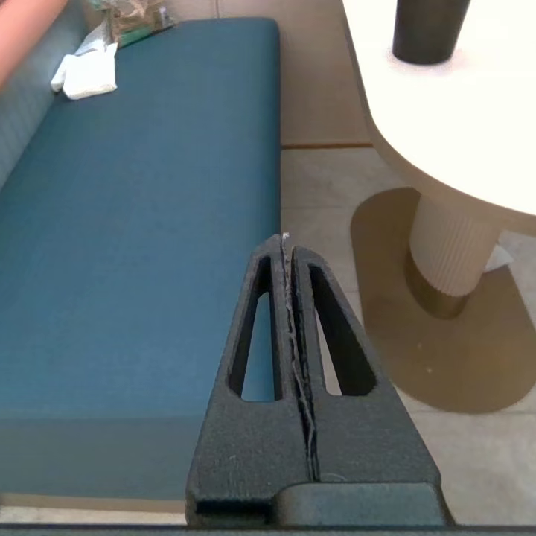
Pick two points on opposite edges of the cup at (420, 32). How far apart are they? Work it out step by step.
Physical span ≈ 6.1 cm
Endpoints: (394, 32), (459, 32)
Apparent span = 459 - 394 = 65 px
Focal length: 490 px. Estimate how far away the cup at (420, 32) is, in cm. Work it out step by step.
Depth = focal length · physical span / apparent span = 490 · 6.1 / 65 = 46.0 cm
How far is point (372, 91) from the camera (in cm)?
45.0
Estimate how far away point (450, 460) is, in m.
0.915
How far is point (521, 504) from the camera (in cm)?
85.6
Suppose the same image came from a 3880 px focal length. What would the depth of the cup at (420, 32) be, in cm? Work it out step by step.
Depth = focal length · physical span / apparent span = 3880 · 6.1 / 65 = 364.1 cm
